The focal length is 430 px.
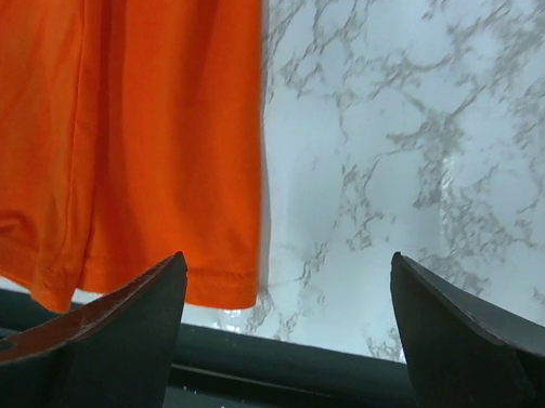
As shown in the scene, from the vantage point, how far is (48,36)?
0.713 ft

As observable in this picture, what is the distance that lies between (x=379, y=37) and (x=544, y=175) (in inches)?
3.82

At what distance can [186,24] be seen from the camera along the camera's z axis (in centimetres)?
20.1

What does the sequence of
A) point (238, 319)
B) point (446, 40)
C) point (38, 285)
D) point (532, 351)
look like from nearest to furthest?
point (532, 351)
point (446, 40)
point (38, 285)
point (238, 319)

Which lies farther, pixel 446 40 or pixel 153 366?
pixel 446 40

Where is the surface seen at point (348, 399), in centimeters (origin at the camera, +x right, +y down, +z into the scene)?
(4.1, 10.5, 22.2)

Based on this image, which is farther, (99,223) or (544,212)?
(99,223)

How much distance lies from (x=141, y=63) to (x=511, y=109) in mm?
174

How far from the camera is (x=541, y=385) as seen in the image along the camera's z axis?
0.191ft

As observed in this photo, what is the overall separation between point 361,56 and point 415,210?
0.08 metres

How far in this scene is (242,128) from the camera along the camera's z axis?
20.9cm

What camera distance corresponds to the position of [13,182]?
9.54 inches

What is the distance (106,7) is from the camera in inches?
8.11

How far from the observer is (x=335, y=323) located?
0.713ft

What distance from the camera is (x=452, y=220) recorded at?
0.20 metres

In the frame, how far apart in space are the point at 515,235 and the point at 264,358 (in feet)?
0.47

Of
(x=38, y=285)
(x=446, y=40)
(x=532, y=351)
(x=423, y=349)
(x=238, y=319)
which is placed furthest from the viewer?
(x=238, y=319)

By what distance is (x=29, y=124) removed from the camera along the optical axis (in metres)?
0.23

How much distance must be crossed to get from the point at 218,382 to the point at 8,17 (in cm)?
22.6

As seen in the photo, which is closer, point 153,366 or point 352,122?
point 153,366

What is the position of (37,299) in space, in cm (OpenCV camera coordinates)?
(-11.3, 4.6, 20.7)

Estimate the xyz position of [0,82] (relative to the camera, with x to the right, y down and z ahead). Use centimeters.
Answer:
(-14.7, -6.6, 23.4)

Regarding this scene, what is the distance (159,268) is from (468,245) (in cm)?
14.2
